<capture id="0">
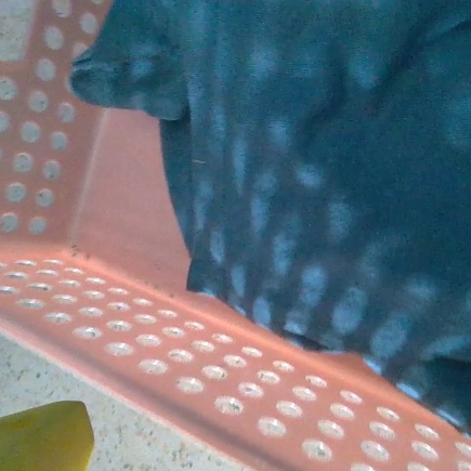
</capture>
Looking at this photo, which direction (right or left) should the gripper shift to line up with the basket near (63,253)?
Left
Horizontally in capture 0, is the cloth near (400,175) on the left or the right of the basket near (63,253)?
Right
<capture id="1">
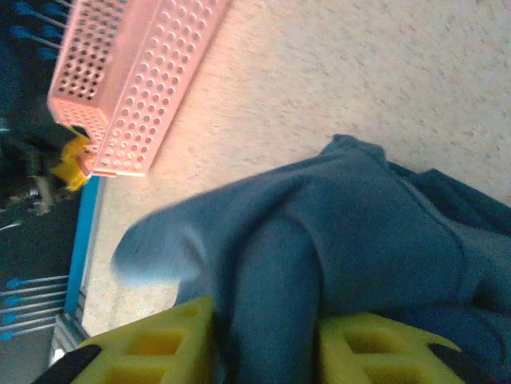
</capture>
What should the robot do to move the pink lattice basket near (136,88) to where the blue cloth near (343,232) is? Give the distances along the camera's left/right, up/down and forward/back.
Right 6.7 inches / down 5.5 inches / back 12.1 inches
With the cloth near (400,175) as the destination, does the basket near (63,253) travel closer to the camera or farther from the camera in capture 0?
Closer
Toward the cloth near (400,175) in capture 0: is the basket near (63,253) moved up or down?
Up
